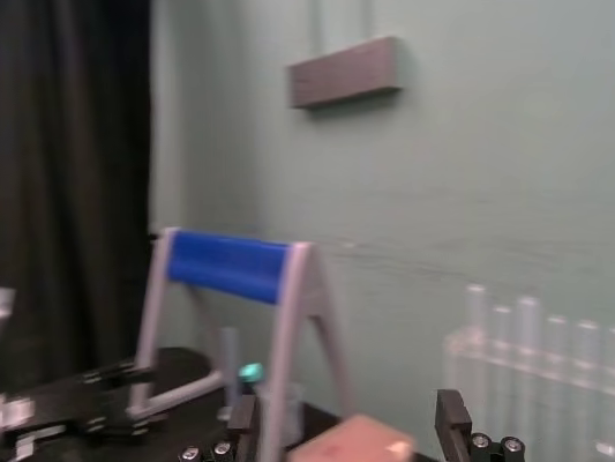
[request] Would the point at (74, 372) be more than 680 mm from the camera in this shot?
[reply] Yes.
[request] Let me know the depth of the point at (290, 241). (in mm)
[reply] Depth: 1073 mm.
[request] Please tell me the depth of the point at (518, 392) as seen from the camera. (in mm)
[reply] The point at (518, 392) sits about 662 mm away.
